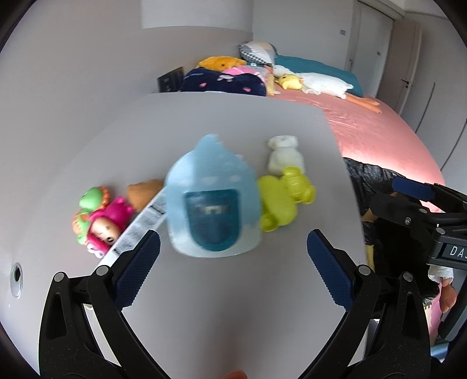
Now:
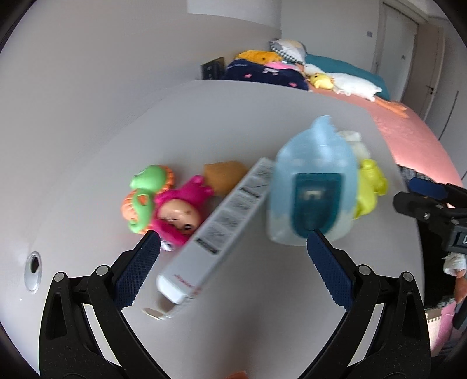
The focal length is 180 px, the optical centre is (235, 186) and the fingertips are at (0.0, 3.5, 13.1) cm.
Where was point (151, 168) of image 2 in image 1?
[91, 190]
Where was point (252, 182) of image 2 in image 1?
[161, 199]
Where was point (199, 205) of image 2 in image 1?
[119, 221]
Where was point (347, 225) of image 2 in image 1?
[255, 238]
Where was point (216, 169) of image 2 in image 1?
[135, 190]
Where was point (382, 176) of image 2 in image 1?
[309, 183]
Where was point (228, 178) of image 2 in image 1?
[145, 197]
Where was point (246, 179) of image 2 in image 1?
[157, 197]
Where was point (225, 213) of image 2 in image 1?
[135, 228]
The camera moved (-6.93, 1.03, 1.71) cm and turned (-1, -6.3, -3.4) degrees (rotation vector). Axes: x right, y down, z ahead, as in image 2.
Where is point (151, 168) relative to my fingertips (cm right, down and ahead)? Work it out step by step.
Same point in image 1: (91, 190)
Lens distortion: too large to triangulate
Estimated depth ≈ 16.6 cm
Right of the camera ≈ -8.4 cm
Down from the camera ≈ -1.8 cm
From the fingertips = (right, down, depth) - fingertips = (-8.4, -1.8, 16.6) - (0.0, 3.5, 13.1) = (-8.4, -5.3, 3.5) cm
Would closing now pinch that exact spot? no
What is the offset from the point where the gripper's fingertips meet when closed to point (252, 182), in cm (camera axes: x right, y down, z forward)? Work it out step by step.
Same point in image 1: (161, 199)
Lens distortion: too large to triangulate
Estimated depth ≈ 15.2 cm
Right of the camera = (x - centre x) * depth / focal length = (252 - 235) * 15.2 / 180 = 1.4 cm
Down from the camera = (y - centre y) * depth / focal length = (182 - 186) * 15.2 / 180 = -0.3 cm
From the fingertips = (right, down, depth) - fingertips = (1.4, -0.3, 15.2) - (0.0, 3.5, 13.1) = (1.4, -3.8, 2.1) cm
Would closing now pinch that exact spot? no
